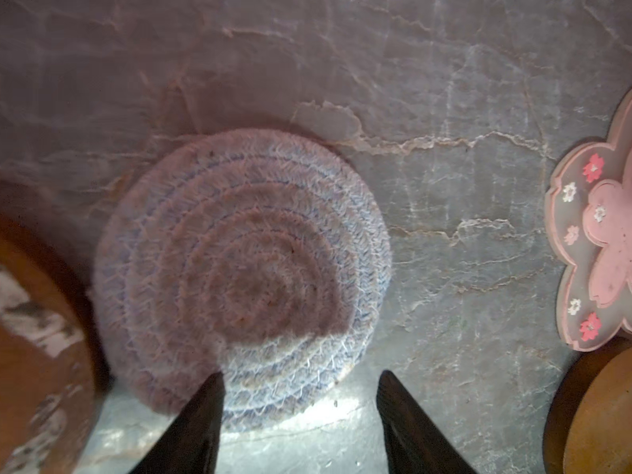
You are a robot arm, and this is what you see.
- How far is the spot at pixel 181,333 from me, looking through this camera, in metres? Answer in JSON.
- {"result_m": 0.094}
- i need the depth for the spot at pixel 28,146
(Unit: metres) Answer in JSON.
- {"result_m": 0.073}
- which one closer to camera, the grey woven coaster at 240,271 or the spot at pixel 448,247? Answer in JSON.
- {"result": "grey woven coaster at 240,271"}
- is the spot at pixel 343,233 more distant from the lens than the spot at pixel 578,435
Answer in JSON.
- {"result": false}
